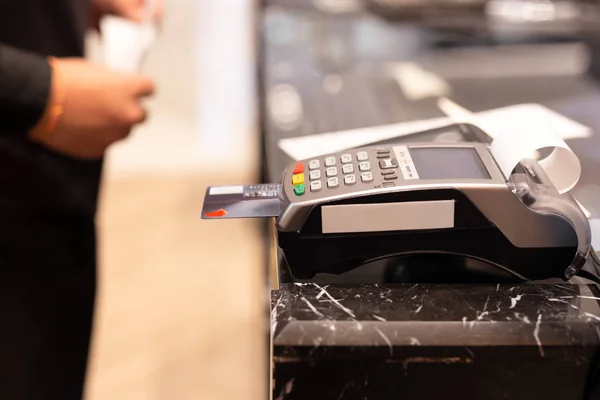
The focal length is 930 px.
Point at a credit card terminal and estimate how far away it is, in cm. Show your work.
Pixel: (426, 212)
Edge pixels: (279, 200), (588, 224)
Span in pixels = sqrt((588 - 279)^2 + (224 - 200)^2) = 310 px
Real span: about 19.0 cm
Distance from the camera = focal length * real span / span in pixels = 930 * 19.0 / 310 = 57.0 cm
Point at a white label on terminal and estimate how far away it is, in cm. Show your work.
Pixel: (388, 216)
Edge pixels: (321, 220), (453, 213)
Span in pixels = sqrt((453 - 321)^2 + (220 - 213)^2) = 132 px
Real span: about 8.0 cm
Distance from the camera = focal length * real span / span in pixels = 930 * 8.0 / 132 = 56.4 cm
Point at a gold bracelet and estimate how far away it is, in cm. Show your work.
Pixel: (51, 106)
Edge pixels: (43, 138), (55, 59)
Span in pixels = sqrt((55 - 43)^2 + (138 - 59)^2) = 80 px
Real span: about 7.0 cm
Distance from the camera = focal length * real span / span in pixels = 930 * 7.0 / 80 = 81.4 cm
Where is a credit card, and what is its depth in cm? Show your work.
Pixel: (242, 201)
Edge pixels: (203, 205), (278, 199)
Span in pixels = sqrt((278 - 203)^2 + (205 - 199)^2) = 75 px
Real span: about 5.0 cm
Distance from the camera = focal length * real span / span in pixels = 930 * 5.0 / 75 = 62.0 cm
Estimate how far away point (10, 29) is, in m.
0.868
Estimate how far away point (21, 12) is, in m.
0.869
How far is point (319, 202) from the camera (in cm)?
56.3
